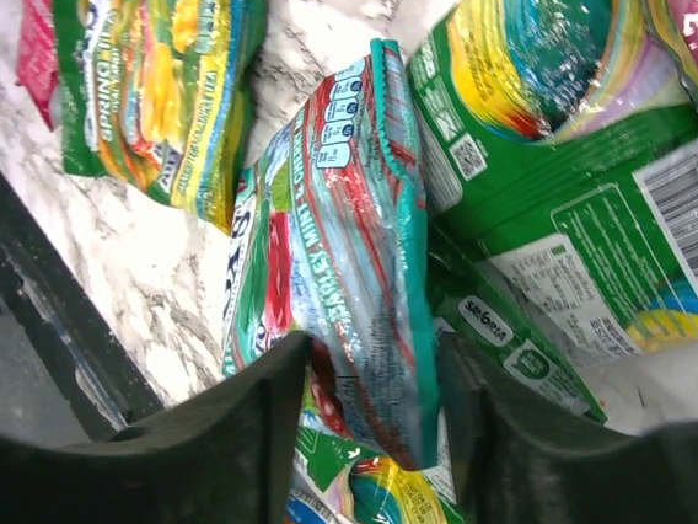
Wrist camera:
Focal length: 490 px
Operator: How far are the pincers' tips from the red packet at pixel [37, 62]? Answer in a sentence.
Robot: The straight-line distance between the gripper tips and the red packet at pixel [37, 62] is 14 inches.
